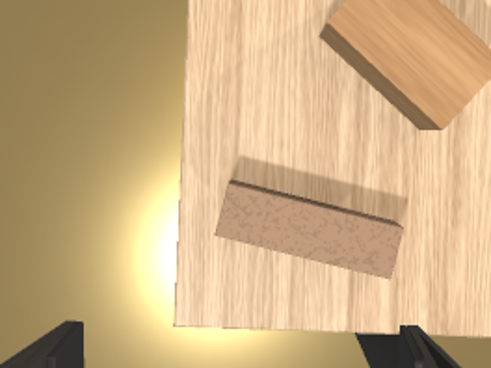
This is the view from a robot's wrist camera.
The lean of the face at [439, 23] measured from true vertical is 90°.
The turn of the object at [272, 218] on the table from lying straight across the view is 14°.
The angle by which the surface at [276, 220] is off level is 0°.
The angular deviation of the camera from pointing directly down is 5°.
